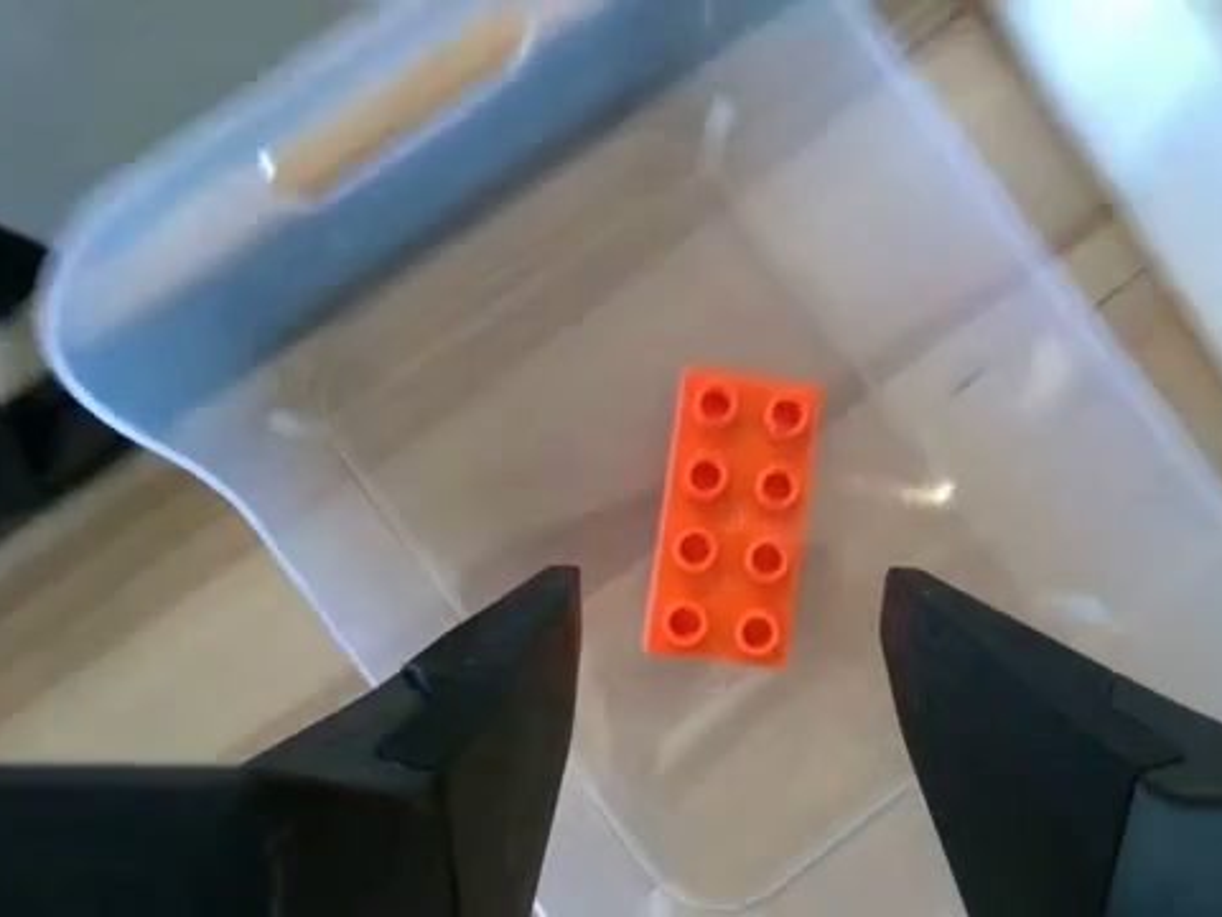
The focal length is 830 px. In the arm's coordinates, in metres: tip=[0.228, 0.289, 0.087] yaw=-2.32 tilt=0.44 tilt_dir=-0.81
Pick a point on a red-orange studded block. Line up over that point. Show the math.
Red-orange studded block: at (726, 510)
Spot straight below the gripper: (708, 583)
Error right in the picture: about 0.004 m
Error up in the picture: about 0.016 m
Picture right, in the arm's axes = (cos(yaw), sin(yaw)) = (cos(-2.32), sin(-2.32)) = (-0.681, -0.732)
Picture up, in the arm's axes = (-sin(yaw), cos(yaw)) = (0.732, -0.681)
Move = error right * picture right + error up * picture up = 0.004 * (-0.681, -0.732) + 0.016 * (0.732, -0.681) = (0.009, -0.014) m
New position = tip + move = (0.228, 0.289) + (0.009, -0.014) = (0.237, 0.275) m
Length of the move = sqrt(0.009^2 + (-0.014)^2) = 0.017 m
Lined up to begin with (within 0.02 m)? 0.017 < 0.02, so yes
